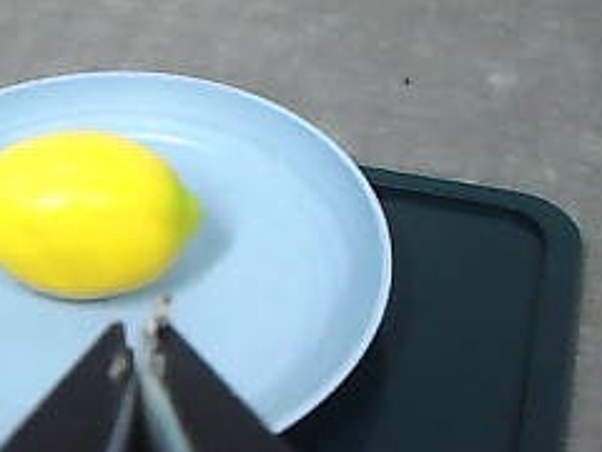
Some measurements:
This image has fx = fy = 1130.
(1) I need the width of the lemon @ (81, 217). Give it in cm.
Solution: Approx. 6.5 cm.
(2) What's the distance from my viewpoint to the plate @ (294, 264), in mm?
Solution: Approx. 397 mm.
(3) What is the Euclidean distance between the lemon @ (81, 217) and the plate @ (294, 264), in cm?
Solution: Approx. 8.4 cm.
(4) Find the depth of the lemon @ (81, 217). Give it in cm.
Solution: Approx. 36.2 cm.
